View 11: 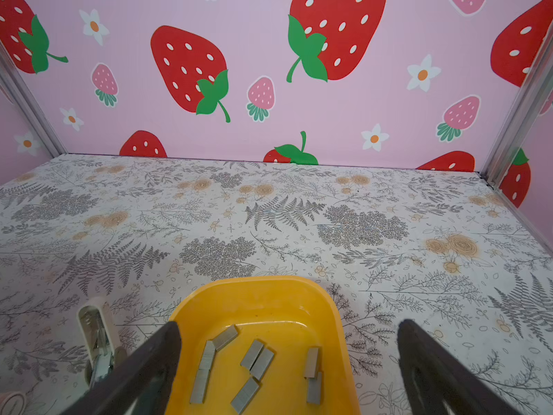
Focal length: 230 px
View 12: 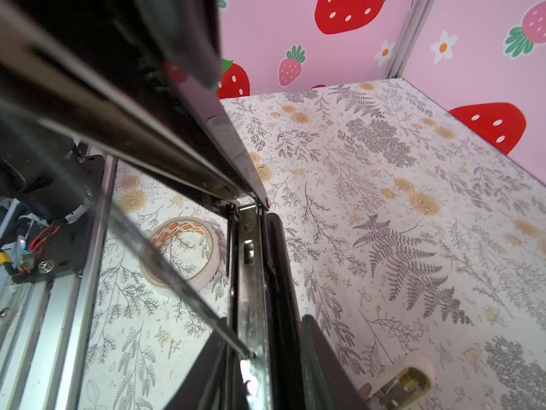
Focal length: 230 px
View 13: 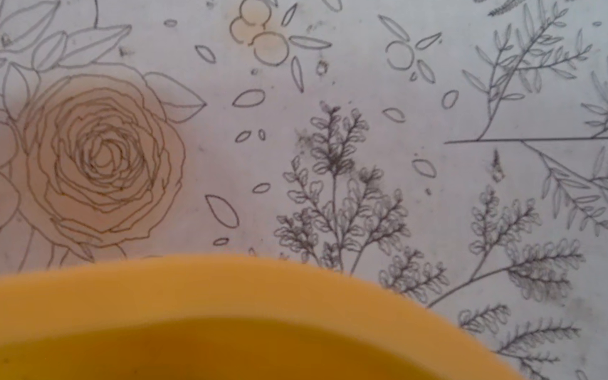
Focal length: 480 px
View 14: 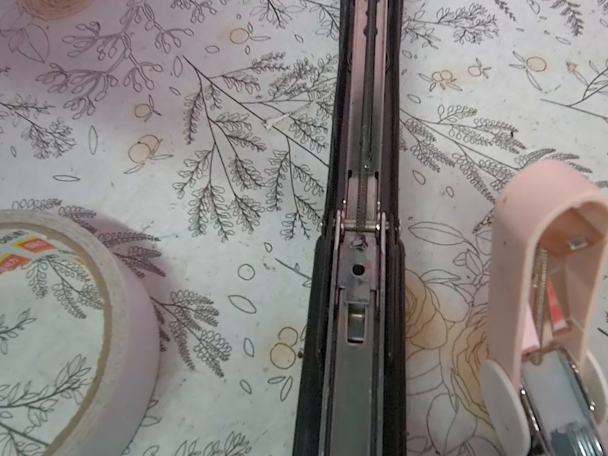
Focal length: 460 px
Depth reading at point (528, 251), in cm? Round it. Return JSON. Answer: {"value_cm": 9}
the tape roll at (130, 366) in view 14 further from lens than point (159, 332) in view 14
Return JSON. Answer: {"value": false}
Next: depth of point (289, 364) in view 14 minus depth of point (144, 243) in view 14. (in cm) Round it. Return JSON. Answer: {"value_cm": -3}
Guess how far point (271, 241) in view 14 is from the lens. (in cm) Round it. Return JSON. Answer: {"value_cm": 17}
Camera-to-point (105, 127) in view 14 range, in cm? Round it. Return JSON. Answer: {"value_cm": 21}
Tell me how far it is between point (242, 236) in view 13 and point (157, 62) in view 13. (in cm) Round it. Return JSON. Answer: {"value_cm": 4}
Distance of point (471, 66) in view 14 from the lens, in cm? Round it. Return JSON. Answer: {"value_cm": 20}
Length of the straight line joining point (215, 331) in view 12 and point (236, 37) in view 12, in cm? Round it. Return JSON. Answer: {"value_cm": 58}
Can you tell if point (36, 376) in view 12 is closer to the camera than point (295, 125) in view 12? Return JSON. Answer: {"value": true}
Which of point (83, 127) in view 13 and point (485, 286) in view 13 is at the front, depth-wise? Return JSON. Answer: {"value": "point (83, 127) in view 13"}
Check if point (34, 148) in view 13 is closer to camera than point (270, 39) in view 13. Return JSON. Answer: {"value": true}
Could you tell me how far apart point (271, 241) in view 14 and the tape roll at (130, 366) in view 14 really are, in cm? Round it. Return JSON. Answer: {"value_cm": 6}
